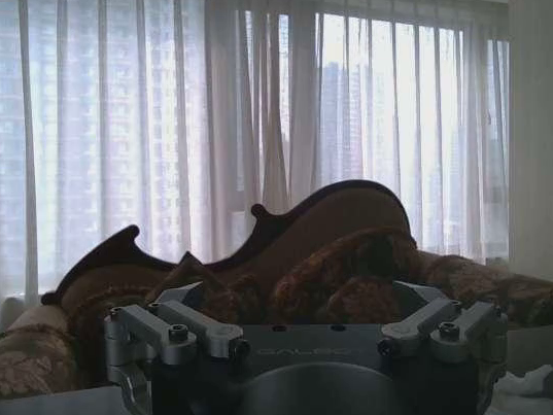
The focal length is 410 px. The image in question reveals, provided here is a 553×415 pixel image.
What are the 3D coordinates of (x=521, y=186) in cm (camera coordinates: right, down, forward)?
(141.1, -12.0, 230.5)

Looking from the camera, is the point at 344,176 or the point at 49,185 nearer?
the point at 49,185

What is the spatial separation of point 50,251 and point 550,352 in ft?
7.212

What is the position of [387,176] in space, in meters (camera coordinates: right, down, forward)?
(0.741, -0.209, 2.697)

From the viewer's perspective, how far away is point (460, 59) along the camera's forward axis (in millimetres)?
2819

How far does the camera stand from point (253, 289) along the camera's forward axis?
164.4 centimetres

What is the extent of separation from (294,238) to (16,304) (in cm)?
148.6

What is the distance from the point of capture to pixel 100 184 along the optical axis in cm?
217.7

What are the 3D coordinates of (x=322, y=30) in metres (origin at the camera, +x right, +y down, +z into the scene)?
(0.293, -1.127, 2.528)

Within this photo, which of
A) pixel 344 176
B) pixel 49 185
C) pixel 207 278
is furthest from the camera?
pixel 344 176

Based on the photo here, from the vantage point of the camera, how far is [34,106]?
6.764 feet

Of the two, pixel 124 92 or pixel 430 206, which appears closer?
pixel 124 92

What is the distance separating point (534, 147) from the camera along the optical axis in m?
2.207

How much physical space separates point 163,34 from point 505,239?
2.742 meters

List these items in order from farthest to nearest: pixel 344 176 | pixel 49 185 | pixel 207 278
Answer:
1. pixel 344 176
2. pixel 49 185
3. pixel 207 278

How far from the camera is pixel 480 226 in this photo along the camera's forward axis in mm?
2950

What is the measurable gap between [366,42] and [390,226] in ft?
4.447

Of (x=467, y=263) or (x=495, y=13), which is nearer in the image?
(x=467, y=263)

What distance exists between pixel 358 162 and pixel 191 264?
1.505 m

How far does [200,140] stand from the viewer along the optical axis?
91.38 inches

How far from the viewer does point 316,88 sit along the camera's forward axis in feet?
8.315

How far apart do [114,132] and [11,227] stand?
70.9 centimetres

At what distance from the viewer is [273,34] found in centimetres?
241.2
